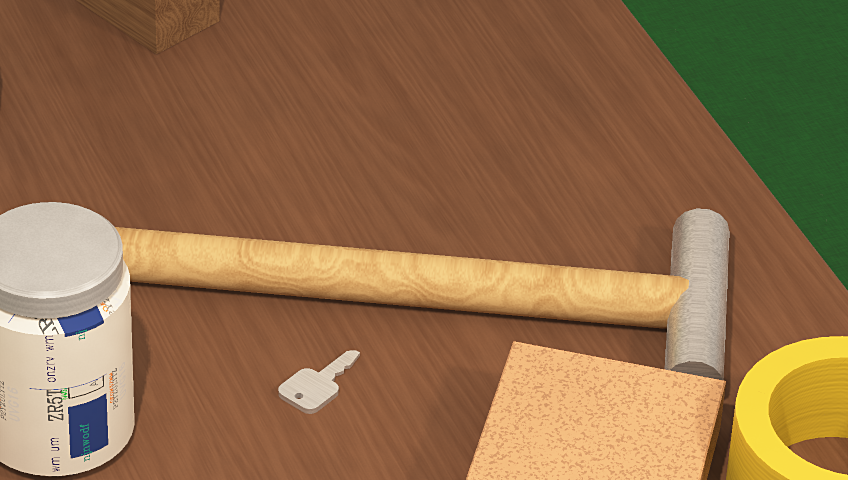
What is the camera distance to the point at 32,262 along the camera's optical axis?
4.583ft

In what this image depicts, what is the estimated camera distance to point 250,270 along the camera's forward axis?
1.535 m

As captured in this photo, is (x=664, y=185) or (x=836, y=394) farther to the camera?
(x=664, y=185)

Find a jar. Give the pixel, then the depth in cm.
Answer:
[63, 340], 139.5 cm

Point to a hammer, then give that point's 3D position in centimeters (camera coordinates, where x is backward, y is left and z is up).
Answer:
(469,282), at (-153.0, -2.1, -2.0)

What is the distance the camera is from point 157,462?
1.462 metres

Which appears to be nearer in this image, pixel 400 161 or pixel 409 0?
pixel 400 161

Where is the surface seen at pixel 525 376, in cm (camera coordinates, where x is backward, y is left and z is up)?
(-146.9, -4.5, -6.1)

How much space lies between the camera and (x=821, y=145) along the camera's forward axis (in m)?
3.128

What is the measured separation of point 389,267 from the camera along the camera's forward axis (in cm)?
153.3

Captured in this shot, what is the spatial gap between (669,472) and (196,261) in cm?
25.6

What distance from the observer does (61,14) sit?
67.67 inches

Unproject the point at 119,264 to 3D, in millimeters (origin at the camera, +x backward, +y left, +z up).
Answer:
(-1403, 130, -10)

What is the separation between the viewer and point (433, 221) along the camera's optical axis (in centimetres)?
159.8

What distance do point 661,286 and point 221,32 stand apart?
0.311m

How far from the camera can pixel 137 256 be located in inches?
60.55

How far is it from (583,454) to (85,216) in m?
0.239

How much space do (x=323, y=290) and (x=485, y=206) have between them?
112mm

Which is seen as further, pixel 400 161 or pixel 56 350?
pixel 400 161
